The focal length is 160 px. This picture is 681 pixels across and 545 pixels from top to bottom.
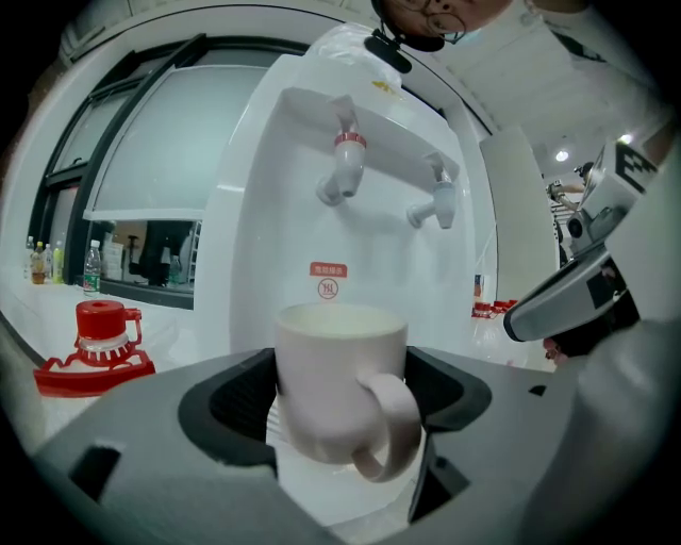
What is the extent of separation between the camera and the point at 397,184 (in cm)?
16.3

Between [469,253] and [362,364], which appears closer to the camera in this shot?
[362,364]

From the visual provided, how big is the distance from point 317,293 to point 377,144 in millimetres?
166

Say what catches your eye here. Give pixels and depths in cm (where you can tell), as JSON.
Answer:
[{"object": "white cup", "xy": [338, 373], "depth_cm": 6.9}, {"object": "white water dispenser", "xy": [319, 230]}, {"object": "red-capped bottle", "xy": [101, 325]}, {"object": "red-ringed tap", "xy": [343, 168], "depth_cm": 9.6}]

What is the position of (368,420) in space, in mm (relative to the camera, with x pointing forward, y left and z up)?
(66, -15, -78)

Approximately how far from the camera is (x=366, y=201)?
0.488ft

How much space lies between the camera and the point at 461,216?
0.18 metres

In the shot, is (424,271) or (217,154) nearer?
(424,271)

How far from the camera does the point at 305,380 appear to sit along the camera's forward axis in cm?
7.2

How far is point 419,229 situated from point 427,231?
0.01 metres

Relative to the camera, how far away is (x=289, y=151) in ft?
0.39

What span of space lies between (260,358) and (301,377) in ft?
0.09

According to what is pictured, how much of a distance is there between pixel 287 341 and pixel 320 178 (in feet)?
0.43

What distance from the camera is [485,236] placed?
0.95 meters

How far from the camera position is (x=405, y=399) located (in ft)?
0.20

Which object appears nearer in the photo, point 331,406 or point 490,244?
point 331,406

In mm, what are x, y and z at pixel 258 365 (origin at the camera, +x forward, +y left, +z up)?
(74, 45, -50)

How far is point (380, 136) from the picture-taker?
5.45 inches
